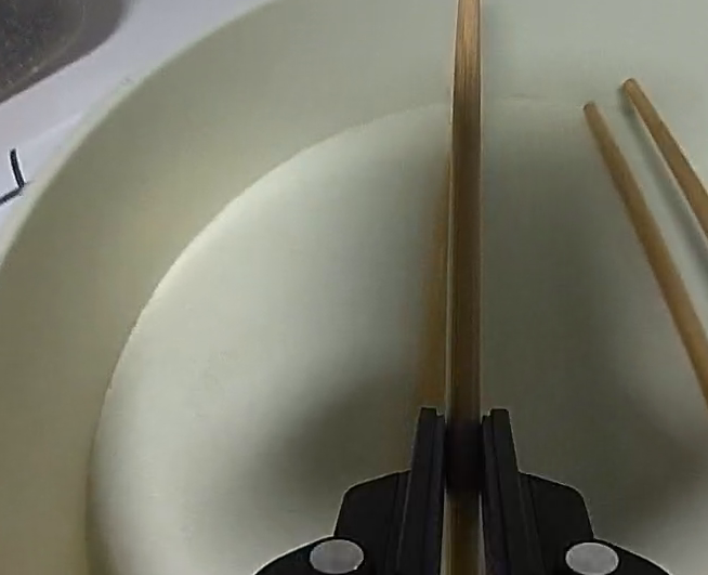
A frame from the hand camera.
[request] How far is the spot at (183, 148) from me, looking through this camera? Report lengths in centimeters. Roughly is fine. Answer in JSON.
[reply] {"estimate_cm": 16}
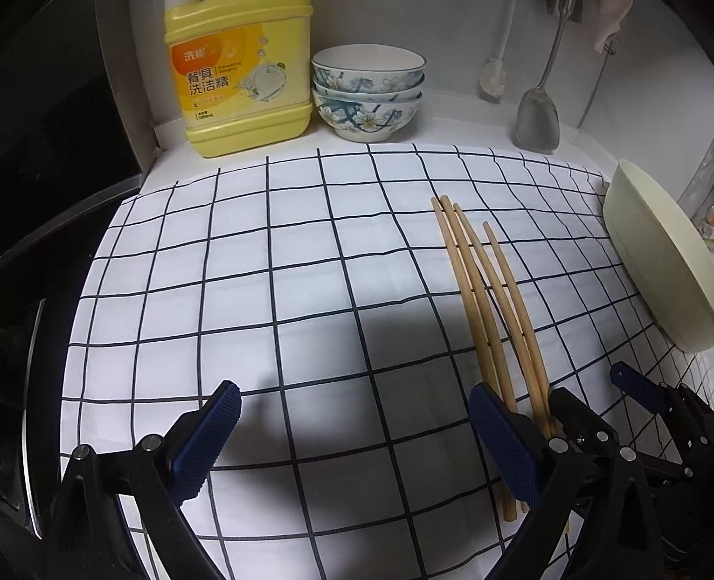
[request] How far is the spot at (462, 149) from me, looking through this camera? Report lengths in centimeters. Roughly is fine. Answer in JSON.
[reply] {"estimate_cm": 26}
